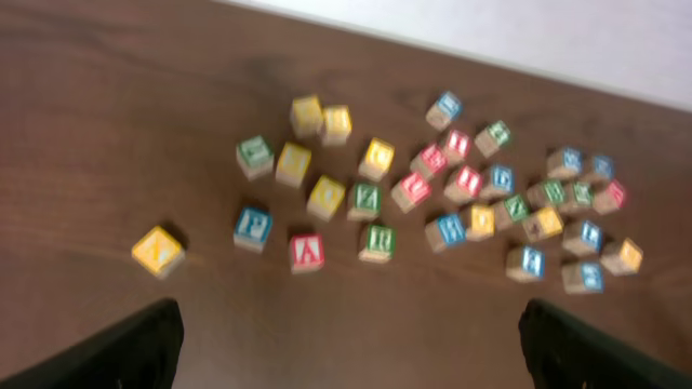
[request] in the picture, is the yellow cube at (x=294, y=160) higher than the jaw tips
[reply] yes
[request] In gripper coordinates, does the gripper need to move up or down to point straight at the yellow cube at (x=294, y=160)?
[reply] down
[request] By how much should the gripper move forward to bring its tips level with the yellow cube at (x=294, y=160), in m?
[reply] 0.286 meters
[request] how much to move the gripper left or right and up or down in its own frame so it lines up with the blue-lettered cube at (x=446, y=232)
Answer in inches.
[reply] 4.4 inches right, 5.6 inches down
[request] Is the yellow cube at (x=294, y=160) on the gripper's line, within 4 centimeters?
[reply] no
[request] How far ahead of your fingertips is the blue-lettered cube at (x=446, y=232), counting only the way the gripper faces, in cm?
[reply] 26.9 centimeters
